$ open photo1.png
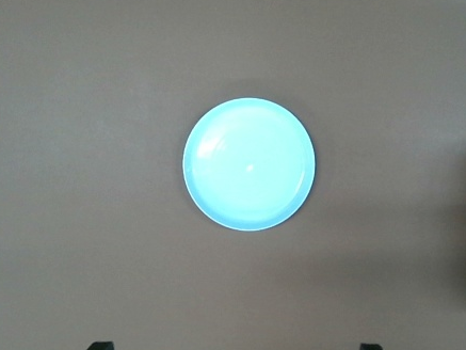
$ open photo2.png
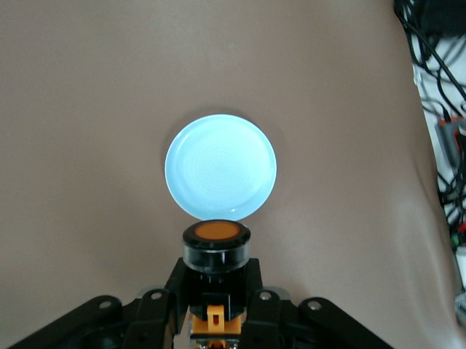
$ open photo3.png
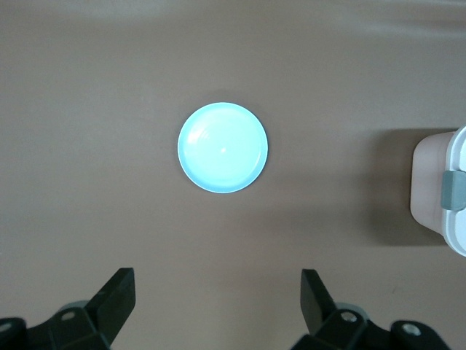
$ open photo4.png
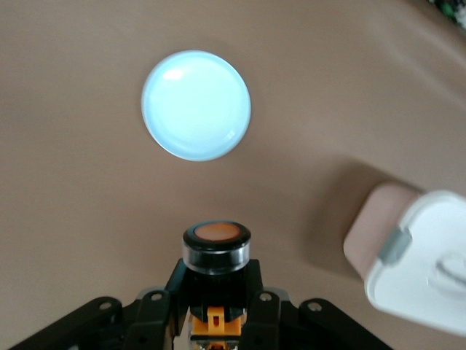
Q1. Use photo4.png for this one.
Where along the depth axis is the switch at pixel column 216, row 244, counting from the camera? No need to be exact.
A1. Around 0.14 m.

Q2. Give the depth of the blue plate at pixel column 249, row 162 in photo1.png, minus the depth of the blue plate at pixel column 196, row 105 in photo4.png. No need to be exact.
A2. 0.09 m.

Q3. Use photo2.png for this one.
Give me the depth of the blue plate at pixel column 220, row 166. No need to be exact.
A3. Around 0.48 m.

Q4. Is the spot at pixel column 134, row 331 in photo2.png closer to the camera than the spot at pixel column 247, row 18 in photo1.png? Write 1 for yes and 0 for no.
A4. 1

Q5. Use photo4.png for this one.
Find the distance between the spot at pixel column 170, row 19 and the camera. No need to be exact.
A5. Around 0.46 m.

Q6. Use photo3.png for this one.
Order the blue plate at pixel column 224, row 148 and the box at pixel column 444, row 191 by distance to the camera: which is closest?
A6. The box.

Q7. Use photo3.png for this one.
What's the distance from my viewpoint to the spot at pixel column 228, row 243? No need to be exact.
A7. Around 0.62 m.

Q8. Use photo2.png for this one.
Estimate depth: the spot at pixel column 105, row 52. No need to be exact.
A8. Around 0.42 m.

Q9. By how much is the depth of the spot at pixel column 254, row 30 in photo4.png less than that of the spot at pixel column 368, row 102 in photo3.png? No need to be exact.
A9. 0.11 m.

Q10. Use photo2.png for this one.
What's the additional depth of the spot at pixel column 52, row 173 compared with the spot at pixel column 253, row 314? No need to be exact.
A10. Around 0.36 m.

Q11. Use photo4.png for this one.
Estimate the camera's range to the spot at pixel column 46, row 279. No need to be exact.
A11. Around 0.56 m.

